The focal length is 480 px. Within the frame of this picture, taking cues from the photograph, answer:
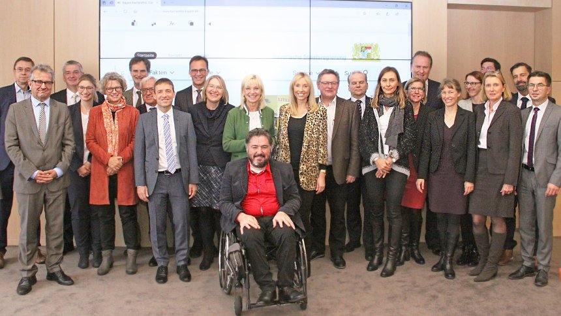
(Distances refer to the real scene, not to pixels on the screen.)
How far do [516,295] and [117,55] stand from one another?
417 centimetres

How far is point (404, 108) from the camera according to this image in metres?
3.78

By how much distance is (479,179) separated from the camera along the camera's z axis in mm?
3680

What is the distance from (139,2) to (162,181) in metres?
2.20

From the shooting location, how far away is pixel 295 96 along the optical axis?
151 inches

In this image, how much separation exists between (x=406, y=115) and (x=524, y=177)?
3.35ft

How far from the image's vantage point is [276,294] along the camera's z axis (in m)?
3.24

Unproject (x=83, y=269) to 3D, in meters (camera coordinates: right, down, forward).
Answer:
(-1.65, 0.94, 4.02)

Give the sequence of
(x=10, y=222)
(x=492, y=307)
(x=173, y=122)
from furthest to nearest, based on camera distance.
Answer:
(x=10, y=222)
(x=173, y=122)
(x=492, y=307)

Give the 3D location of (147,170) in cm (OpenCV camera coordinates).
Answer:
(-103, 9, 369)

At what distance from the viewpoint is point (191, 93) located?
4508 mm

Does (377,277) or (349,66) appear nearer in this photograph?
(377,277)

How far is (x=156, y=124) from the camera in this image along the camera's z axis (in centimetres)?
370

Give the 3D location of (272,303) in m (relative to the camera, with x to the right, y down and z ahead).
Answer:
(-0.05, 0.90, 2.97)

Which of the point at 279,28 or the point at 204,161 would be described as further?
the point at 279,28

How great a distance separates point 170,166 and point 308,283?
1398mm

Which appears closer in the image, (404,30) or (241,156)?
(241,156)

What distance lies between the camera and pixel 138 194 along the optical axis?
373 cm

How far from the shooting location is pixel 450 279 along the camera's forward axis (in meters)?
3.74

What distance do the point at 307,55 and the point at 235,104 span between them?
3.03 feet

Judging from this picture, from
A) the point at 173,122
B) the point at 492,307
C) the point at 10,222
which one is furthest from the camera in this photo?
the point at 10,222

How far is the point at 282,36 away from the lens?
16.6ft

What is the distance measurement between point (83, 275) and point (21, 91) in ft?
5.79
